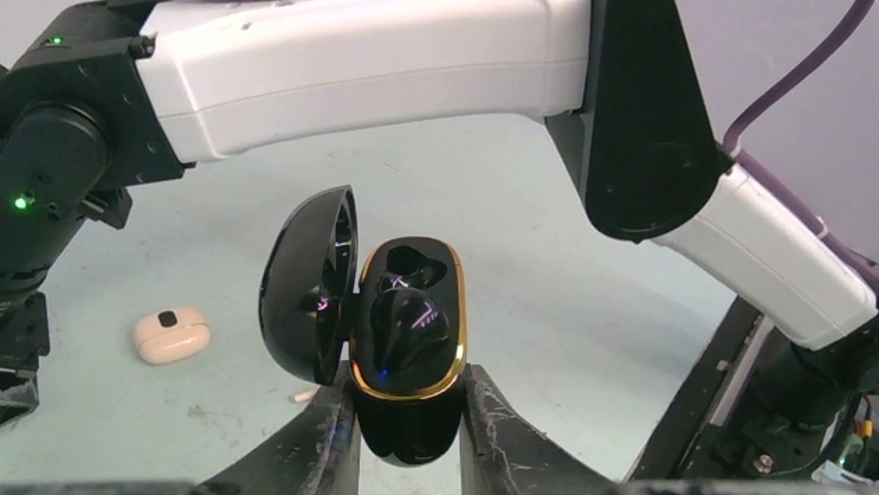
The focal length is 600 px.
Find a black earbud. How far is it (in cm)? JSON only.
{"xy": [407, 319], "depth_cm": 11.6}
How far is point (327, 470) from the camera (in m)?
0.08
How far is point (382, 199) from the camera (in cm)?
64.3
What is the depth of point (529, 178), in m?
0.71
